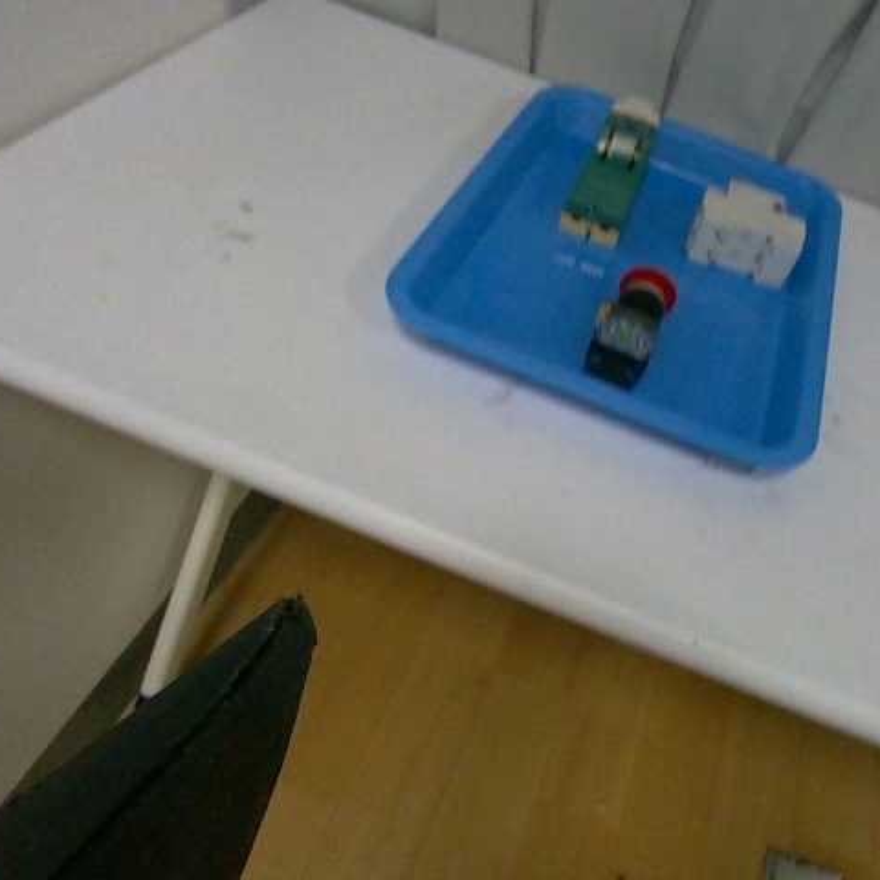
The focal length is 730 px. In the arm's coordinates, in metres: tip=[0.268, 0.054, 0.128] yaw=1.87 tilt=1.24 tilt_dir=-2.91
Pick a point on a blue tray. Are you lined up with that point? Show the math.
Blue tray: pixel (505, 288)
Going straight down, the gripper lands: below the picture
Gap right in the picture ≈ 0.016 m
Gap up in the picture ≈ 0.344 m
Picture right, in the arm's axes = (cos(yaw), sin(yaw)) = (cos(1.87), sin(1.87)) = (-0.295, 0.956)
Picture up, in the arm's axes = (-sin(yaw), cos(yaw)) = (-0.956, -0.295)
Move = gap right * picture right + gap up * picture up = 0.016 * (-0.295, 0.956) + 0.344 * (-0.956, -0.295) = (-0.334, -0.086) m
Target = tip + move = (0.268, 0.054) + (-0.334, -0.086) = (-0.066, -0.032) m
Distance to move = sqrt((-0.334)^2 + (-0.086)^2) = 0.345 m
Lined up (within 0.02 m)? 0.345 >= 0.02, so no
